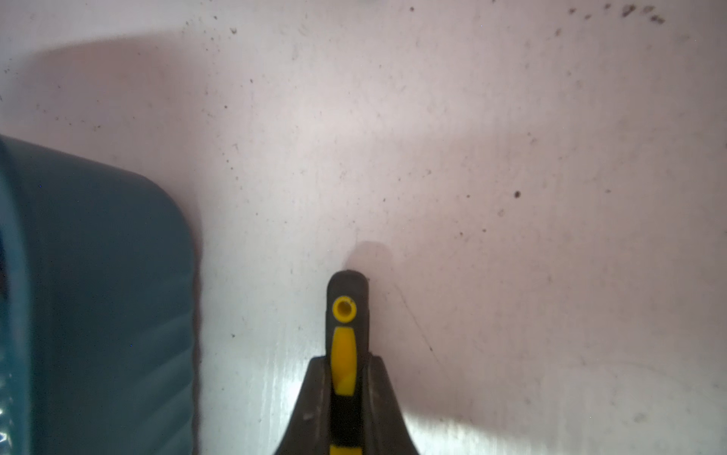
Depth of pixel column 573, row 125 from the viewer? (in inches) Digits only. 3.3
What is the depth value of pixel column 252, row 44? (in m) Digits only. 0.115
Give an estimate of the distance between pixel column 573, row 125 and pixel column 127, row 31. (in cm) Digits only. 21.0
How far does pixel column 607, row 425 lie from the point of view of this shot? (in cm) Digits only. 8.2
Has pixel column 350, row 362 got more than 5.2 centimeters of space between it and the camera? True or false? True.
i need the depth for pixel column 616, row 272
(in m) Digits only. 0.082
